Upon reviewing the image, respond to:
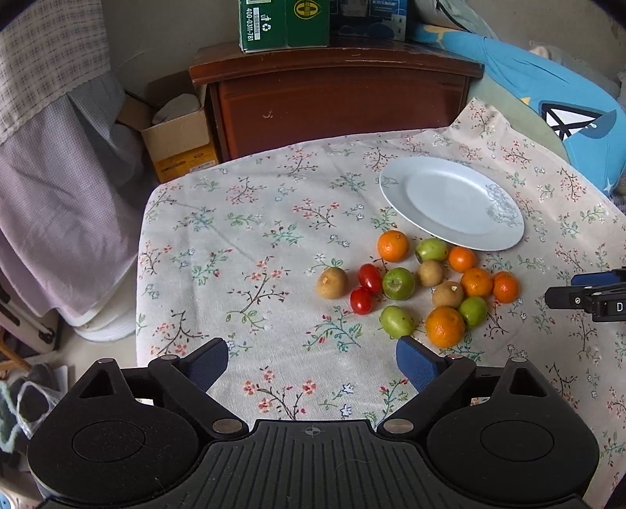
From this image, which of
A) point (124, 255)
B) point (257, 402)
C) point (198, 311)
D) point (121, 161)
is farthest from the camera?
point (124, 255)

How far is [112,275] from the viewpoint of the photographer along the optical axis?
48.4cm

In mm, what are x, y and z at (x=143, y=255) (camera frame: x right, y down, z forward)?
(-200, -17, 301)

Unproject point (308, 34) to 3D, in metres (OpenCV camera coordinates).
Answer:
(-0.007, -0.306, 0.288)

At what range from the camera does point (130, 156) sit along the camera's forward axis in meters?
0.422

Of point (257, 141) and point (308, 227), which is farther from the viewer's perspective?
point (257, 141)

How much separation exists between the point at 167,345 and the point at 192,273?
0.278 ft

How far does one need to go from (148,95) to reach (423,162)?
2.280ft

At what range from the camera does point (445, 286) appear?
0.243m

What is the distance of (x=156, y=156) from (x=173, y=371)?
514mm

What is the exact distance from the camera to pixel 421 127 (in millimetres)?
470

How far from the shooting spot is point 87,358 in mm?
542

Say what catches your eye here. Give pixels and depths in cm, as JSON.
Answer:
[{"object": "dark wooden cabinet", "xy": [336, 102], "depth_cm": 39.1}, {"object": "green carton", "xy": [282, 23], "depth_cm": 26.9}]

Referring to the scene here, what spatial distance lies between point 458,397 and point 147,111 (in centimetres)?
78.5

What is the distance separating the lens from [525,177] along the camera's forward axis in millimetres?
387

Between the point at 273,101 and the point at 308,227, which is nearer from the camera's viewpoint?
the point at 308,227

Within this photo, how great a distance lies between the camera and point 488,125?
16.42 inches

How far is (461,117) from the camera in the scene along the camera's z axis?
0.437 meters
